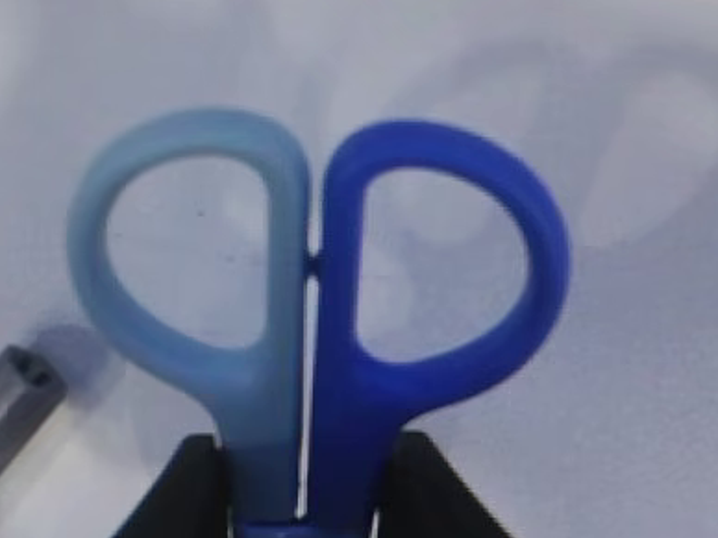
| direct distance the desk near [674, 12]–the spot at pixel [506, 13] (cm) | 2.5 |
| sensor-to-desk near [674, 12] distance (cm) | 14.0 |
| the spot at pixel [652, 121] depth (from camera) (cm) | 14.2 |
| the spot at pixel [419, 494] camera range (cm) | 9.9 |
